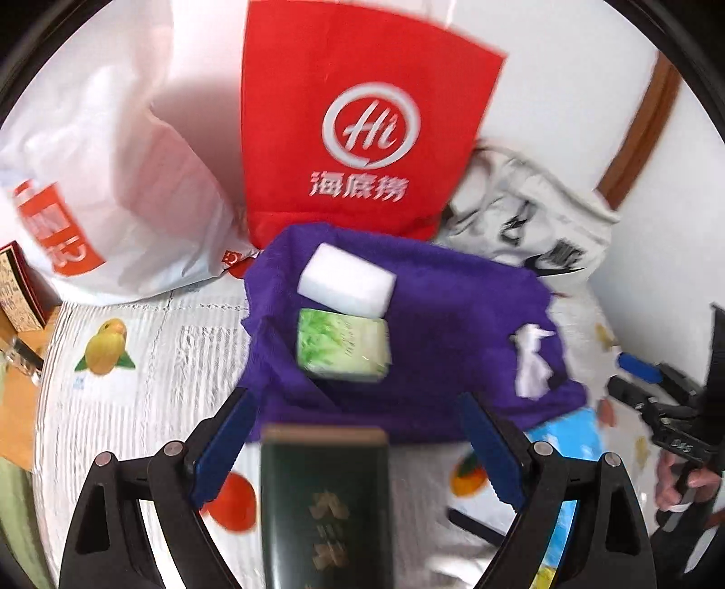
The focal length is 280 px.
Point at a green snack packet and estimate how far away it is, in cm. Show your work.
Pixel: (338, 346)
Edge pixels: (297, 340), (390, 353)
Apparent size = sqrt((390 - 297)^2 + (353 - 340)^2) = 94 px
True size: about 7.7 cm
Depth = focal length * true size / apparent size = 280 * 7.7 / 94 = 22.9 cm
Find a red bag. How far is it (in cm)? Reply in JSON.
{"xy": [363, 107], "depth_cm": 18.6}
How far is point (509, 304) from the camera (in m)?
0.322
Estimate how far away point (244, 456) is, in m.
0.187
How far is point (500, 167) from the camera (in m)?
0.263
